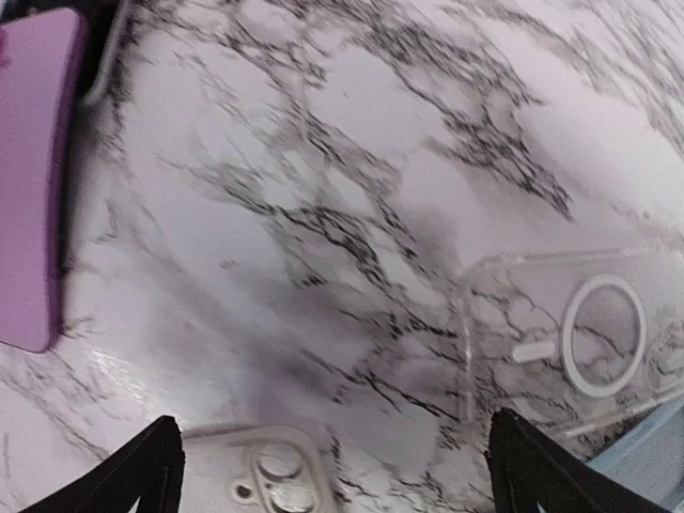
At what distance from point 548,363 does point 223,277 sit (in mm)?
133

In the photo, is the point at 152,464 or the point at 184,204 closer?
the point at 152,464

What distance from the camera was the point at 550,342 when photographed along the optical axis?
13.0 cm

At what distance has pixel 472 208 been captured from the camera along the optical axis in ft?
0.449

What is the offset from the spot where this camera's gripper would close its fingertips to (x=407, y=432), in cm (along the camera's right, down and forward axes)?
(2.7, 1.4, 3.1)

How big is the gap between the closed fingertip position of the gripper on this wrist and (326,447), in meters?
0.035

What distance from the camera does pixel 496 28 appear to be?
0.497 feet

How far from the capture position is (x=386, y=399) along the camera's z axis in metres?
0.126

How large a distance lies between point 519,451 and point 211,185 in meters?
0.135

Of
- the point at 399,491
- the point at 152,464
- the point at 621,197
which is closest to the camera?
the point at 152,464

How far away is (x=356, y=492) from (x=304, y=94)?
0.159 meters

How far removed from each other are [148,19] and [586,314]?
0.252m

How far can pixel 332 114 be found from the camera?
14.1 centimetres

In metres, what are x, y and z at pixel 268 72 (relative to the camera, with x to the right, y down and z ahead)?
(-0.027, -0.078, 0.143)

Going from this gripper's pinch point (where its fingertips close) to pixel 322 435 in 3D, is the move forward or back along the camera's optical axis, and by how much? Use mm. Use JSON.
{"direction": "forward", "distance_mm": 30}

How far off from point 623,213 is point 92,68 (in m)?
0.255

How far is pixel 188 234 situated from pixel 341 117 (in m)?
0.075

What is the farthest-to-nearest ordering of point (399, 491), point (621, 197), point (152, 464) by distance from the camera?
1. point (621, 197)
2. point (399, 491)
3. point (152, 464)

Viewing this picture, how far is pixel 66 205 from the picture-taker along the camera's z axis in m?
0.132

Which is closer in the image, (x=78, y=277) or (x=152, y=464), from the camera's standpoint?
(x=152, y=464)

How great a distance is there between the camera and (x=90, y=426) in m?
0.120

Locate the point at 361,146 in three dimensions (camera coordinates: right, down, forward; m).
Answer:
(0.011, -0.042, 0.139)

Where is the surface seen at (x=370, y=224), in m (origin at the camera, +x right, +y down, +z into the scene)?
(0.014, -0.011, 0.135)

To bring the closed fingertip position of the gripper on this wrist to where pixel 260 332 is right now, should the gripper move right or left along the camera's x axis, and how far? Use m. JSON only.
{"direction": "left", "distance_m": 0.027}

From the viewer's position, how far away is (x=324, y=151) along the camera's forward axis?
0.454 ft

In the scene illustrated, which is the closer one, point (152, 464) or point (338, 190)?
point (152, 464)

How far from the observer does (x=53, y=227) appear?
0.116 metres
